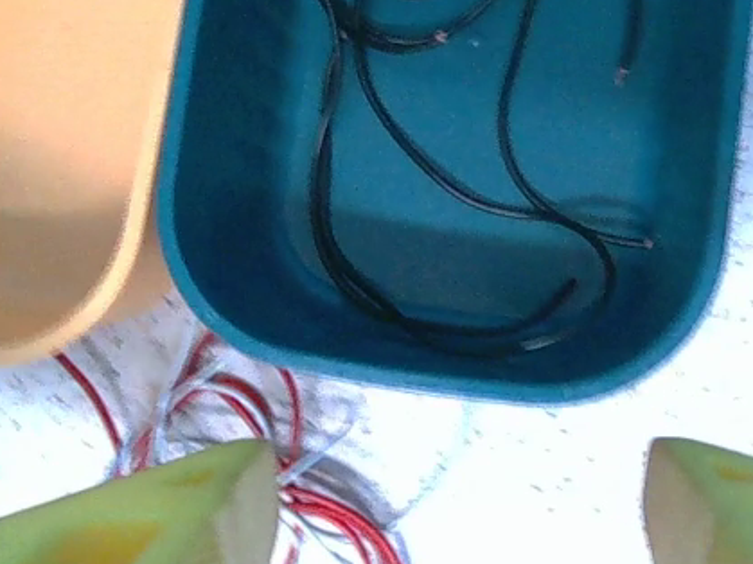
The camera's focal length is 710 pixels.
> After spinning the image a half circle, would the teal bin at <633, 157> lie right or left of centre?
A: left
B: right
A
> Would turning the camera to the left make the teal bin at <633, 157> drift toward the edge of the frame?
A: yes
B: no
A
